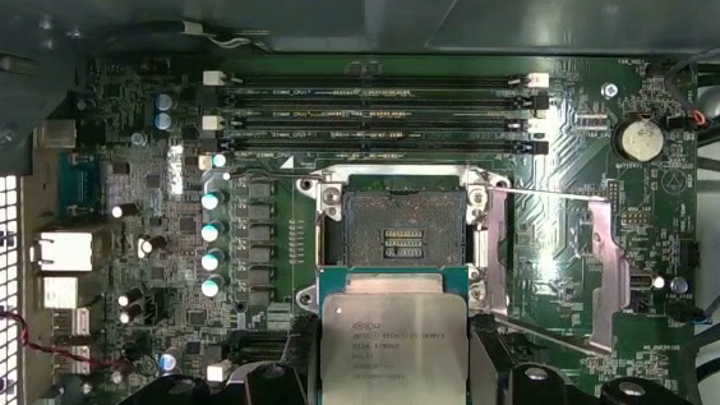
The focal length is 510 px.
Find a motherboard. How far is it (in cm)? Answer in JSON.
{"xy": [255, 189], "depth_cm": 24.1}
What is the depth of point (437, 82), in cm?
24.3
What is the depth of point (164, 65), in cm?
24.6
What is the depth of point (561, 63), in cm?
24.5
